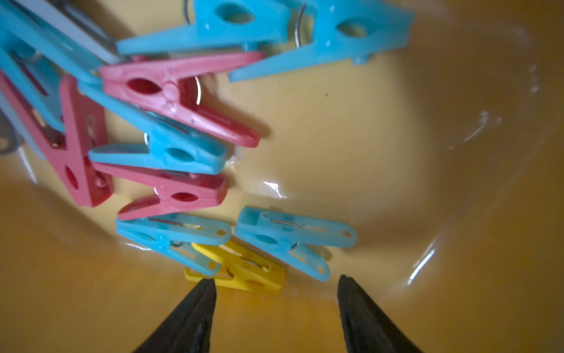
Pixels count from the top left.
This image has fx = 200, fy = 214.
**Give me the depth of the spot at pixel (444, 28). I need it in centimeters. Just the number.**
6.4

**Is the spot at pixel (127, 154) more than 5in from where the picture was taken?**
Nope.

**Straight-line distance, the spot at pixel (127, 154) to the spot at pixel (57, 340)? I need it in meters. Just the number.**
0.088

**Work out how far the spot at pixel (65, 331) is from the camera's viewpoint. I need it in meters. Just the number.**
0.093

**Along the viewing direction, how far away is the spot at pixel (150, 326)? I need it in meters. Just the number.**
0.101

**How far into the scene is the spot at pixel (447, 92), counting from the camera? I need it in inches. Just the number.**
2.8

